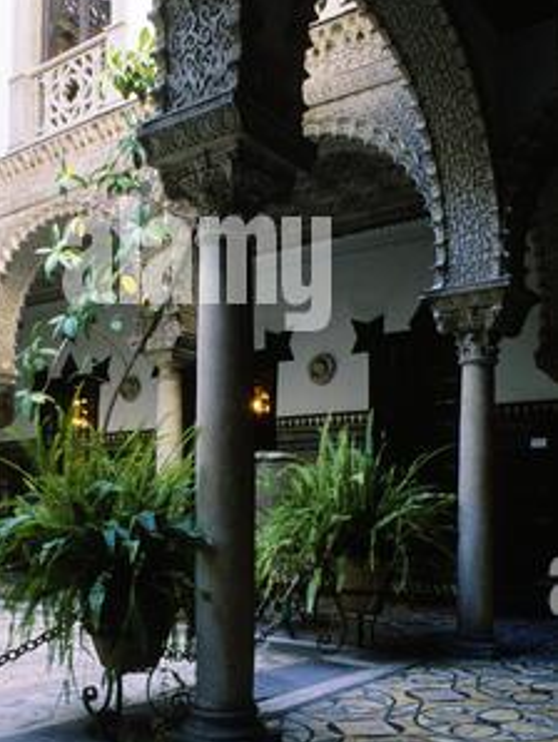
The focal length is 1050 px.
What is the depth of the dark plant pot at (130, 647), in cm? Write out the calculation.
Endpoints: (91, 641), (169, 633)
True span ~ 32.3 cm
Span in pixels = sqrt((169 - 91)**2 + (641 - 633)**2) = 78 px
Distance from the camera = focal length * true span / span in pixels = 1050 * 32.3 / 78 = 434.8 cm
